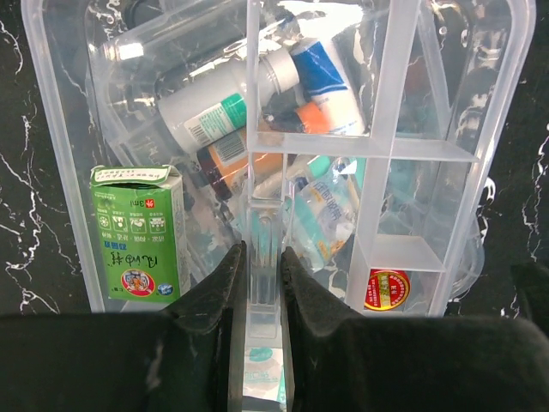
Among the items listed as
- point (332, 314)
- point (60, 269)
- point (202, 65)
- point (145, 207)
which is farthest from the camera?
point (60, 269)

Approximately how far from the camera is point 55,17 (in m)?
0.235

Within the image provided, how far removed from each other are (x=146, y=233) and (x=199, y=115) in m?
0.124

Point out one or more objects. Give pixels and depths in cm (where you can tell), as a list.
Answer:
- green carton (138, 234): 16.8 cm
- clear divided tray insert (403, 146)

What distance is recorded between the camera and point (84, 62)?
0.248 meters

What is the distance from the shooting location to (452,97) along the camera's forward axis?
27.2 cm

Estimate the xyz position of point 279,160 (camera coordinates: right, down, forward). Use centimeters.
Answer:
(0.6, -2.7, 19.2)

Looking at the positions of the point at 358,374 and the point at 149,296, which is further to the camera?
the point at 149,296

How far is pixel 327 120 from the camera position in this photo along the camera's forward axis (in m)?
0.282

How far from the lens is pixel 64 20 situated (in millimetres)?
236

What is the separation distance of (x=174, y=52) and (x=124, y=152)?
3.51 inches

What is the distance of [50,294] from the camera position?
31.4 centimetres

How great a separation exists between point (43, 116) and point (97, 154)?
47 mm

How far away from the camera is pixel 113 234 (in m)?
0.166

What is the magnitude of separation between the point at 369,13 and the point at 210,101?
0.139 m

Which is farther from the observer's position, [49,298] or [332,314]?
[49,298]

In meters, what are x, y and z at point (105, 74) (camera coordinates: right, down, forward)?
(-0.123, -0.102, 0.253)

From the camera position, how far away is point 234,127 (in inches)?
10.70
